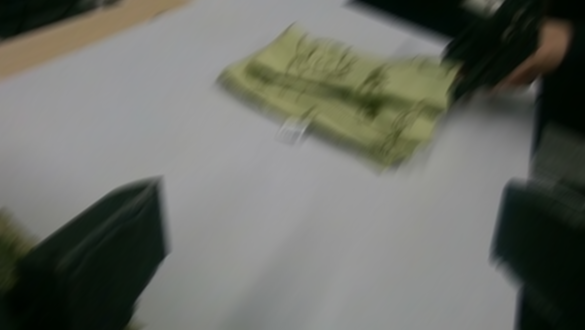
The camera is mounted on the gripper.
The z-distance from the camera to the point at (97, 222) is 65 millimeters.
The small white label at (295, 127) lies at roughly 349 millimeters from the camera.
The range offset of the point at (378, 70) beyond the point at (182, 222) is 122 millimeters.
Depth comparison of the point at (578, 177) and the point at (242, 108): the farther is the point at (578, 177).
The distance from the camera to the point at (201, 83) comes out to 384 millimeters.
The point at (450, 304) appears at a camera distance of 254 millimeters.
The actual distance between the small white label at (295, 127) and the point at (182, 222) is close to 147 millimeters.
